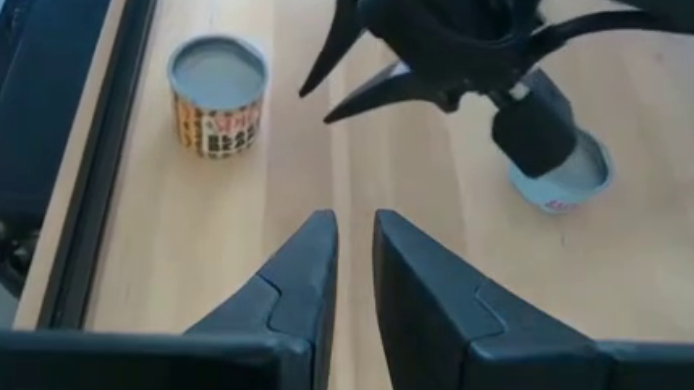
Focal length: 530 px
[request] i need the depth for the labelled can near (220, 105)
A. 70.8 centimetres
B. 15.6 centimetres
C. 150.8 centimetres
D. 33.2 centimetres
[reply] D
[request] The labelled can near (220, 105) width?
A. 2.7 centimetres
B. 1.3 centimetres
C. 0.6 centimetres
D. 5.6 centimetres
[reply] D
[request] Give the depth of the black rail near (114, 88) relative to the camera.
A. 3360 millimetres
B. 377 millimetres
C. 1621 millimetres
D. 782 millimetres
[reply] B
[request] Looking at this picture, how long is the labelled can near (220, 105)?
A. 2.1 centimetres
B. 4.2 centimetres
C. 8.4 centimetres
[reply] C
